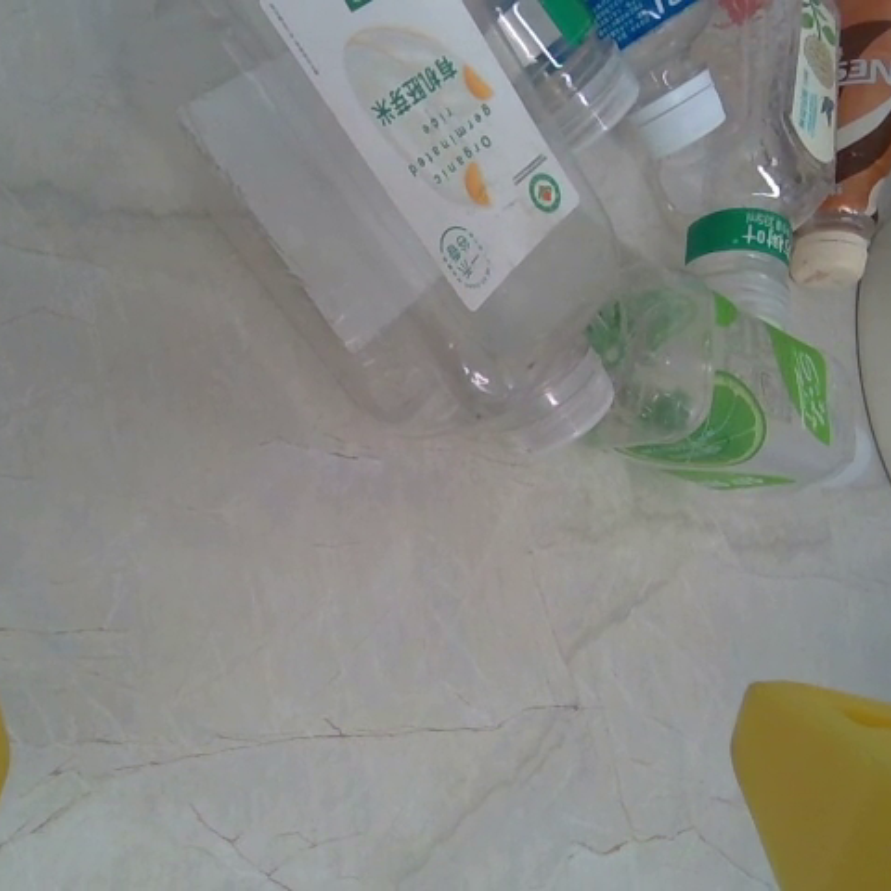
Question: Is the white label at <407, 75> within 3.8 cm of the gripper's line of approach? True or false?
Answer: false

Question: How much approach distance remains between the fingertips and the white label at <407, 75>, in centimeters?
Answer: 13.6 cm

